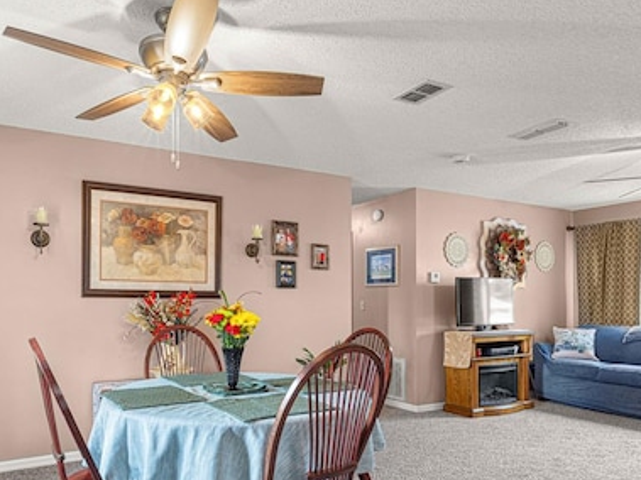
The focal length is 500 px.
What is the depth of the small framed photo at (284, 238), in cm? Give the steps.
Edges: (284, 220), (284, 256)
Actual size ≈ 33.6 cm
Apparent size = 256 − 220 = 36 px
Depth = focal length × actual size ÷ apparent size = 500 × 33.6 ÷ 36 = 466.7 cm
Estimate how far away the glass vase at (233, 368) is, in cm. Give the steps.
Edges: (233, 347), (234, 390)
Actual size ≈ 20.2 cm
Apparent size = √((234 − 233)² + (390 − 347)²) = 43 px
Depth = focal length × actual size ÷ apparent size = 500 × 20.2 ÷ 43 = 234.9 cm
